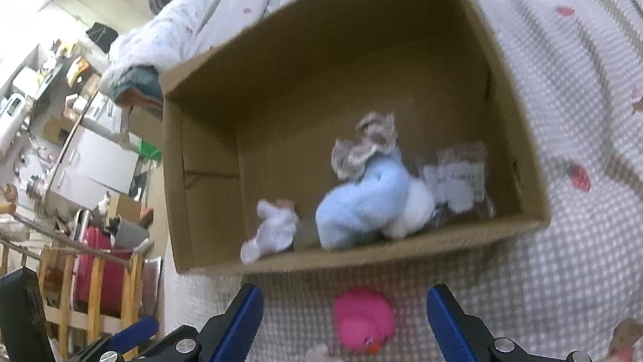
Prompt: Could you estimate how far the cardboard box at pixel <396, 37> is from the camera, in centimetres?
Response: About 22.3 centimetres

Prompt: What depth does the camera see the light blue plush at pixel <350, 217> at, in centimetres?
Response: About 18.1 centimetres

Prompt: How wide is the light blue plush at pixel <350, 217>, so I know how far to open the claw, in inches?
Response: About 1.4 inches

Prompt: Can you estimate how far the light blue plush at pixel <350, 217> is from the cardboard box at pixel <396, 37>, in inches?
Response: About 6.9 inches

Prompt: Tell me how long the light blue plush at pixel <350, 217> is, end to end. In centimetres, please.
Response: About 7.3 centimetres

